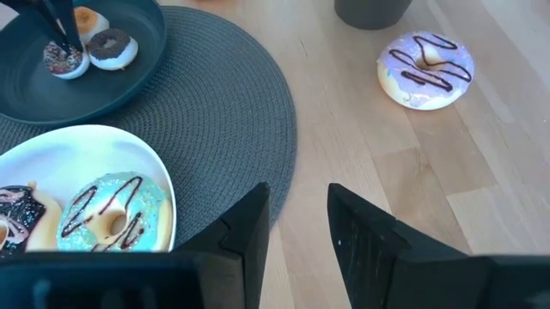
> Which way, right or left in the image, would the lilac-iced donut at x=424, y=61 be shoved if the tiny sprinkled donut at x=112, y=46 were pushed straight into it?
right
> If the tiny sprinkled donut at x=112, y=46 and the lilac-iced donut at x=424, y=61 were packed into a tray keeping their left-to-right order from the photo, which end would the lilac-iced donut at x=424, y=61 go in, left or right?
right
